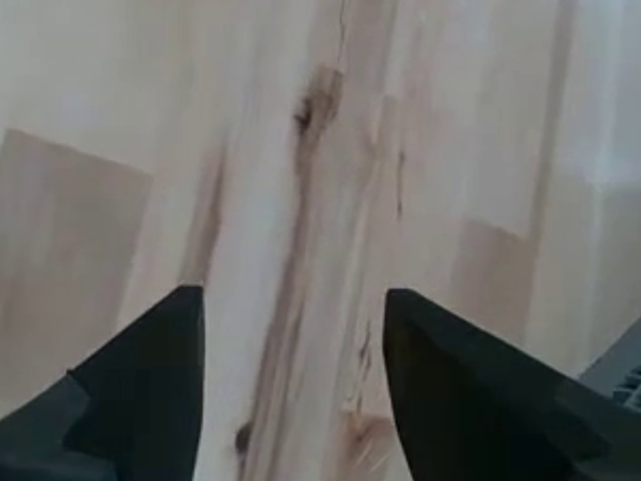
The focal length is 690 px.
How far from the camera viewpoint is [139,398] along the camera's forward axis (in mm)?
68

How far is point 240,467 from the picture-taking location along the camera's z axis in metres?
0.217

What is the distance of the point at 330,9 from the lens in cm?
24.3

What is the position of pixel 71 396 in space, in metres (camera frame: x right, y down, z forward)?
(-0.025, 0.016, 0.068)

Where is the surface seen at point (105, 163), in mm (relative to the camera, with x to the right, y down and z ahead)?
(-61, -22, 190)

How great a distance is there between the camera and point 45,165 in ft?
0.588

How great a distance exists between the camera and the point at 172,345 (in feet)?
0.268

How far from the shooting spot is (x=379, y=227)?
256mm

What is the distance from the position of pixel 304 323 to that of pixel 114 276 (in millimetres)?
69

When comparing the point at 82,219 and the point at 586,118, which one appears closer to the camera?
the point at 82,219

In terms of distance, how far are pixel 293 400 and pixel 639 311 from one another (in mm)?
215

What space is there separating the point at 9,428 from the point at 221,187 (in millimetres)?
156

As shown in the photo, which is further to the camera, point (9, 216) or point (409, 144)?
point (409, 144)

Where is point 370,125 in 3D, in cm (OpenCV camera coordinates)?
(1.7, -4.2, 25.4)

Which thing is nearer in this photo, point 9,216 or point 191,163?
point 9,216

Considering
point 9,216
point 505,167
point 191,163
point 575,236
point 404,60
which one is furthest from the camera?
point 575,236

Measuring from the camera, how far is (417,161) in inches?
10.60

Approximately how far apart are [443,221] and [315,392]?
0.086 meters

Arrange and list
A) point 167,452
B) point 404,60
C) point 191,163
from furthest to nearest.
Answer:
point 404,60 → point 191,163 → point 167,452

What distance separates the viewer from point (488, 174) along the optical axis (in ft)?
0.967

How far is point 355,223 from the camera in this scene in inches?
9.80

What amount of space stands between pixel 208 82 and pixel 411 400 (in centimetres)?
14.2

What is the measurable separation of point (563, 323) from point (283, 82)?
176 mm
